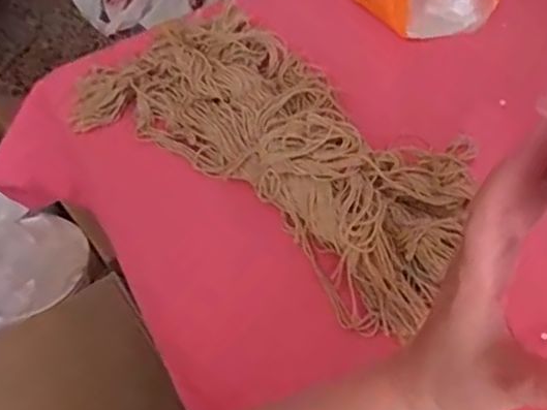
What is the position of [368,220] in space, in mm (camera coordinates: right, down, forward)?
(66, 11, 413)

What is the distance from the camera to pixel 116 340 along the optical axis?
894 mm

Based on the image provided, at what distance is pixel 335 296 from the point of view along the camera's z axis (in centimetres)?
42.7

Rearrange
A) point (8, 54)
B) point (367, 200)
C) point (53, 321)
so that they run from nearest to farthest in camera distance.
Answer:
1. point (367, 200)
2. point (53, 321)
3. point (8, 54)

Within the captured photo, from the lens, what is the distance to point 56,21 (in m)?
2.143

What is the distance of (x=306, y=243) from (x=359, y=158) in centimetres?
7.3

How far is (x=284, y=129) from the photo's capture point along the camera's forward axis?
0.480m

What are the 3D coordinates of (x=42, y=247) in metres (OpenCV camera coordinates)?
(-0.292, 0.058, 0.844)

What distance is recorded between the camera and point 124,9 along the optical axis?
3.890 feet

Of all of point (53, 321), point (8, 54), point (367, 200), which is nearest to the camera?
point (367, 200)

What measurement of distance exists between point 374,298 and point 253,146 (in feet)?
0.513

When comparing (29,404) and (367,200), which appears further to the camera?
(29,404)

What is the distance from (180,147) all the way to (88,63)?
0.502ft

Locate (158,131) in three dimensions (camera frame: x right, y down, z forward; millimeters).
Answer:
(-94, -60, 547)

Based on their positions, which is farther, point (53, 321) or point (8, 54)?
point (8, 54)

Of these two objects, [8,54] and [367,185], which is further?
[8,54]

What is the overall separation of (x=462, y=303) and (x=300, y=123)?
25.6 centimetres

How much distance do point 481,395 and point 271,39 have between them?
422mm

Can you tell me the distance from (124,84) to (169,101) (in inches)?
1.82

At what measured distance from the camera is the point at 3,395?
84.1 centimetres

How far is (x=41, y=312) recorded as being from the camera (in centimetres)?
82.5

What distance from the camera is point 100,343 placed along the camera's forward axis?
0.882 metres

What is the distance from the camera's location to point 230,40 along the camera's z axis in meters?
0.583
